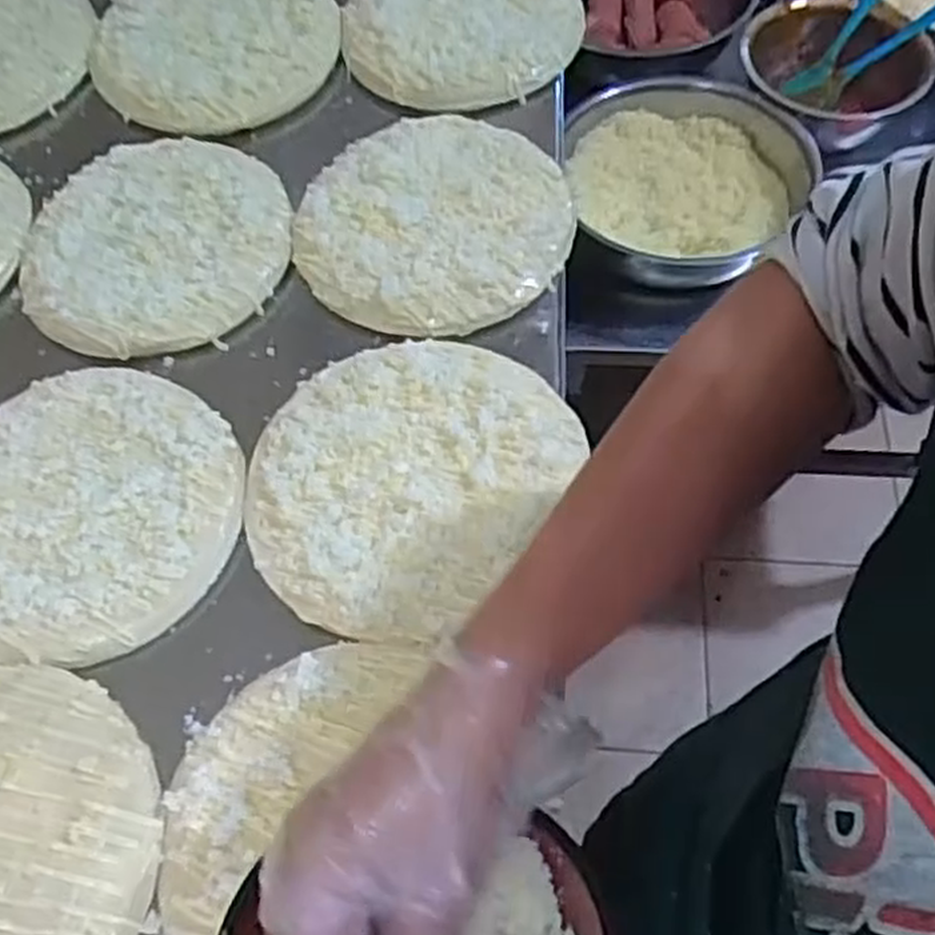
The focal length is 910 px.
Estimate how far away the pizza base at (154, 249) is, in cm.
66.9
